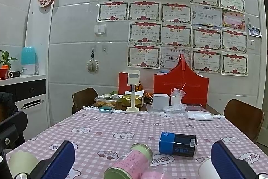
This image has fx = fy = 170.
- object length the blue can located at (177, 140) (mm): 109
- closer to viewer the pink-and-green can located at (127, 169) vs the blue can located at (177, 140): pink-and-green can
